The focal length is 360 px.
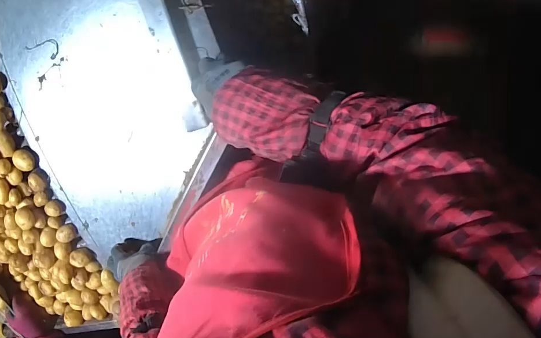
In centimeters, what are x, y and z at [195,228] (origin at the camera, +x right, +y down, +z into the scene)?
(-10.1, 8.1, 47.0)

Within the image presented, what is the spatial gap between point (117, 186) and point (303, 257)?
525 mm

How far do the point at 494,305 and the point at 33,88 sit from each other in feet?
2.392

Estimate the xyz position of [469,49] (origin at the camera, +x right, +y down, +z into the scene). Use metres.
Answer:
(0.733, -0.441, 1.119)

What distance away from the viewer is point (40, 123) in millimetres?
584

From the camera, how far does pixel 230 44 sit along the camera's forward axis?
3.273ft

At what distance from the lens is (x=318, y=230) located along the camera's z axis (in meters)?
0.242

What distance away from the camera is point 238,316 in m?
0.192

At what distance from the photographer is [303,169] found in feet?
1.300

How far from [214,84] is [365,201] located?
0.270 metres

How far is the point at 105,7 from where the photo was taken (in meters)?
0.503

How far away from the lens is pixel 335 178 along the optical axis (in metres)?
0.358

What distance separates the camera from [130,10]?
504 mm

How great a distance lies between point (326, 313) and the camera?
0.548 ft

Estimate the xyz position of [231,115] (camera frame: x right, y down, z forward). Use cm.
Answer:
(-4.7, -6.4, 42.7)
